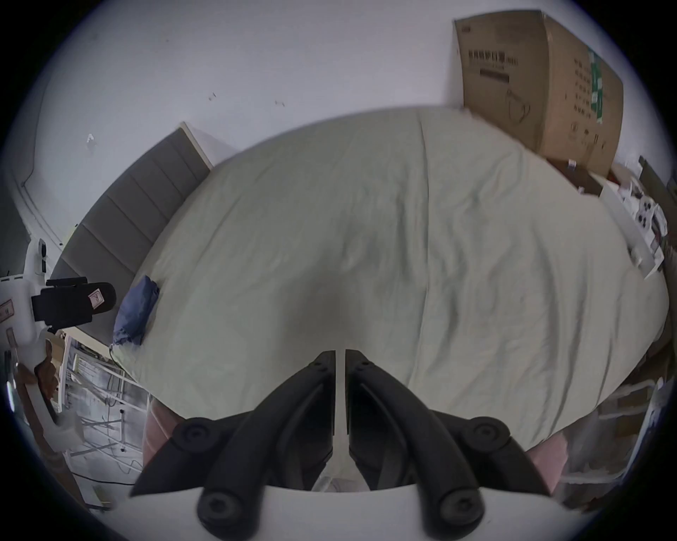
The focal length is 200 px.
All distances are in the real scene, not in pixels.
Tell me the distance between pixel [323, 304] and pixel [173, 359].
30.9cm
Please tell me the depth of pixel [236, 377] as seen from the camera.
22.4cm
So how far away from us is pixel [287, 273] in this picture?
29.9cm
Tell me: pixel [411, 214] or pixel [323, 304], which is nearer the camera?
pixel [323, 304]
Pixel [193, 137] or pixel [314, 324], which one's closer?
pixel [314, 324]
